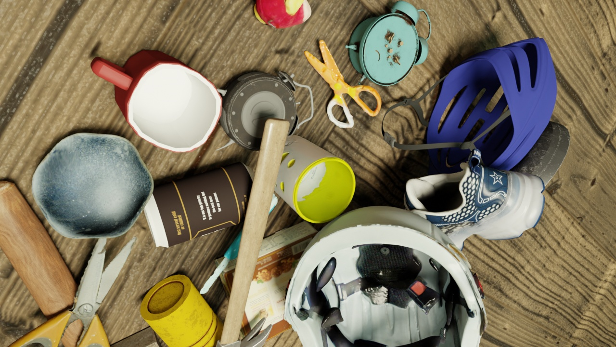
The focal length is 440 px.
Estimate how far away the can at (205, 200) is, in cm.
52.0
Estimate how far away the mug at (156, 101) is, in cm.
43.6
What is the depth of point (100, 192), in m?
0.431
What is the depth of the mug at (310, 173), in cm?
55.4
